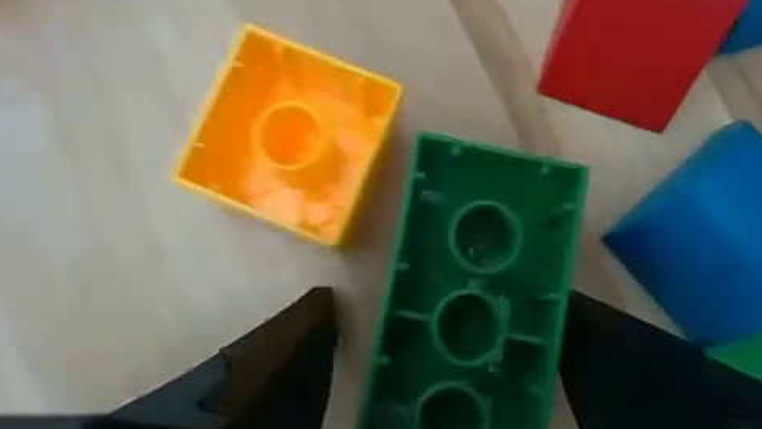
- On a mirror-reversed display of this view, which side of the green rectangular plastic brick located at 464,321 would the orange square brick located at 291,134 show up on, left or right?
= right
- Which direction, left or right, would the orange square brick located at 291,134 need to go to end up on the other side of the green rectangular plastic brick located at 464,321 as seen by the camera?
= right
